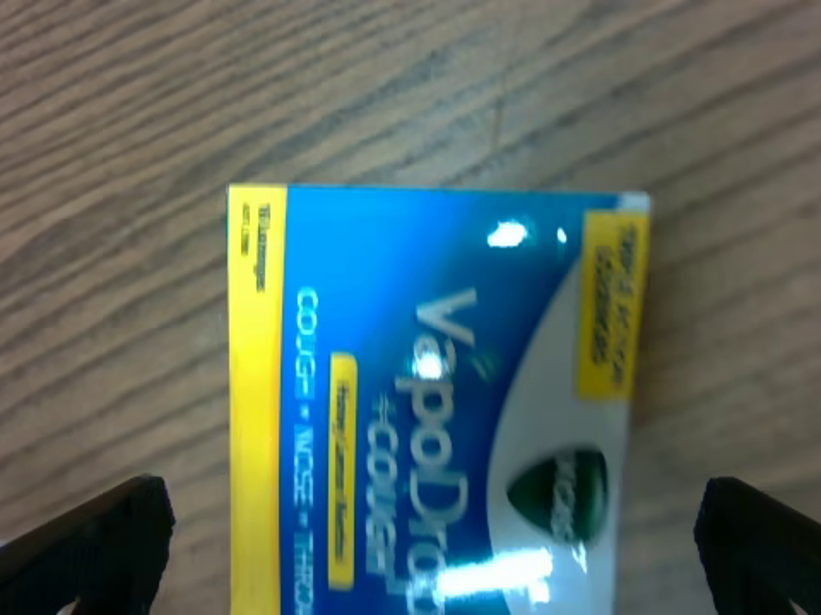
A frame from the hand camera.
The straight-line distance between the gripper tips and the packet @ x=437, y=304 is 4 cm.
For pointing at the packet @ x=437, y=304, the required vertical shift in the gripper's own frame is up.
